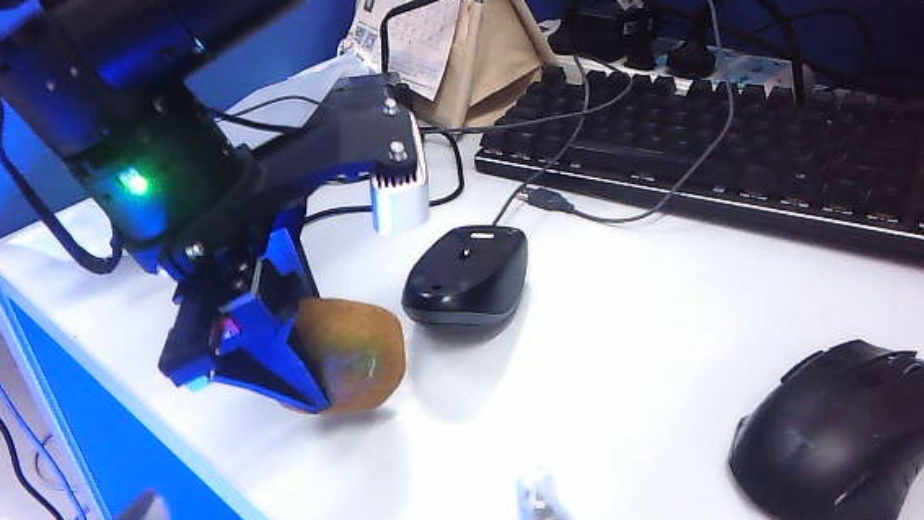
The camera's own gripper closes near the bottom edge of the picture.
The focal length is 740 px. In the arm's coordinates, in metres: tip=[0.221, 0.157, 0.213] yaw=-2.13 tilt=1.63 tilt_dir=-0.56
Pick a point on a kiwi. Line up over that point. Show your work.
Kiwi: pixel (356, 356)
Going straight down, the gripper lands: below the picture
Gap right in the picture ≈ -0.033 m
Gap up in the picture ≈ 0.199 m
Picture right, in the arm's axes = (cos(yaw), sin(yaw)) = (cos(-2.13), sin(-2.13)) = (-0.531, -0.848)
Picture up, in the arm's axes = (-sin(yaw), cos(yaw)) = (0.848, -0.531)
Move = gap right × picture right + gap up × picture up = -0.033 × (-0.531, -0.848) + 0.199 × (0.848, -0.531) = (0.186, -0.078) m
Goal = tip + move = (0.221, 0.157) + (0.186, -0.078) = (0.407, 0.079) m
Length of the move = √(0.186² + (-0.078)²) = 0.202 m
Lined up before moving (within 0.02 m)? 0.202 ≥ 0.02, so no
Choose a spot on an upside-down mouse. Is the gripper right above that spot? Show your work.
Upside-down mouse: pixel (468, 274)
Going straight down, the gripper lands: below the picture
Gap right in the picture ≈ 0.021 m
Gap up in the picture ≈ 0.272 m
Picture right, in the arm's axes = (cos(yaw), sin(yaw)) = (cos(-2.13), sin(-2.13)) = (-0.531, -0.848)
Picture up, in the arm's axes = (-sin(yaw), cos(yaw)) = (0.848, -0.531)
Move = gap right × picture right + gap up × picture up = 0.021 × (-0.531, -0.848) + 0.272 × (0.848, -0.531) = (0.220, -0.162) m
Goal = tip + move = (0.221, 0.157) + (0.220, -0.162) = (0.441, -0.005) m
Length of the move = √(0.220² + (-0.162)²) = 0.273 m
Lined up (within 0.02 m)? 0.273 ≥ 0.02, so no
